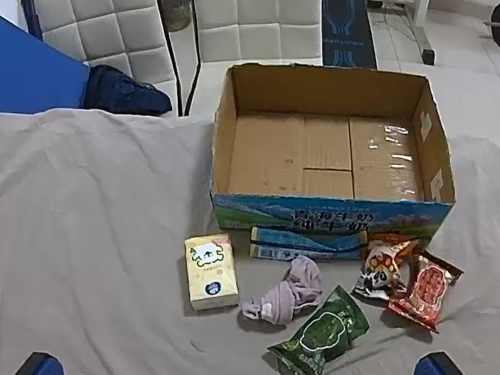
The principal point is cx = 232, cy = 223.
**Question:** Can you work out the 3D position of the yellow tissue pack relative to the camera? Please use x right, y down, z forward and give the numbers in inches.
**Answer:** (-1.3, 2.1, 20.5)

